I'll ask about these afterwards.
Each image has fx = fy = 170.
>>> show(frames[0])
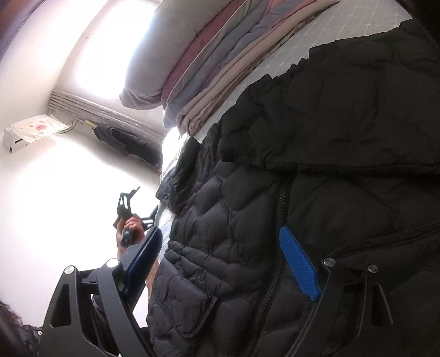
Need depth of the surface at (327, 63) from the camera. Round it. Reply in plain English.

By my estimate, the surface at (327, 63) is 0.17 meters from the camera.

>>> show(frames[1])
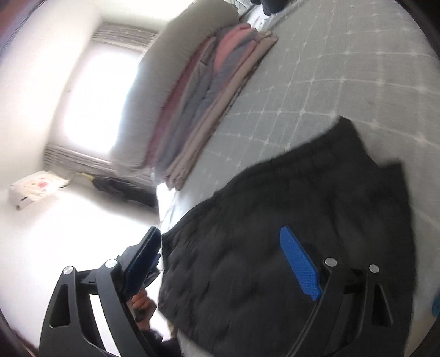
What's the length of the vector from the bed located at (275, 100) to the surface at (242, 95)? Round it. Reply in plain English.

Measured in 3D, the distance from the bed located at (275, 100) to the surface at (242, 95) is 0.21 meters.

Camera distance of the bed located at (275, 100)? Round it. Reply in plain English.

The z-distance from the camera to the bed located at (275, 100) is 0.34 meters.

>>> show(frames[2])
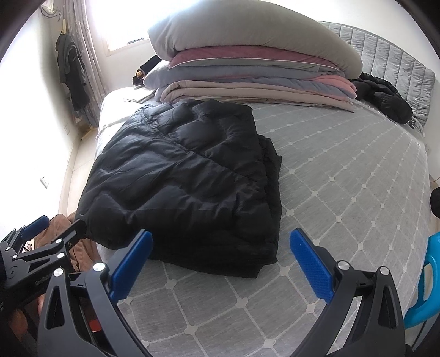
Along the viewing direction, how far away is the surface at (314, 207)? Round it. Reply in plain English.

The surface at (314, 207) appears at a camera distance of 0.24 meters.

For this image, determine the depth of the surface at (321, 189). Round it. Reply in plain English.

The camera sees the surface at (321, 189) at a depth of 0.26 meters.

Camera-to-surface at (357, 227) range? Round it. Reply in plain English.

The distance between the lens and the surface at (357, 227) is 0.20 meters.

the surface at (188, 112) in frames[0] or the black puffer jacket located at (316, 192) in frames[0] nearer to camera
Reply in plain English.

Weighing the surface at (188, 112) in frames[0] against the black puffer jacket located at (316, 192) in frames[0] for camera distance, the nearer is the black puffer jacket located at (316, 192) in frames[0].

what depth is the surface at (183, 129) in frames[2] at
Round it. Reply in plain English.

The camera depth at the surface at (183, 129) in frames[2] is 0.22 meters.

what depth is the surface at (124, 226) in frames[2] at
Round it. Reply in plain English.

The distance between the lens and the surface at (124, 226) in frames[2] is 0.15 meters.

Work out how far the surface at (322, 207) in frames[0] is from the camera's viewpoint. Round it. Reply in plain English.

The surface at (322, 207) in frames[0] appears at a camera distance of 0.14 meters.

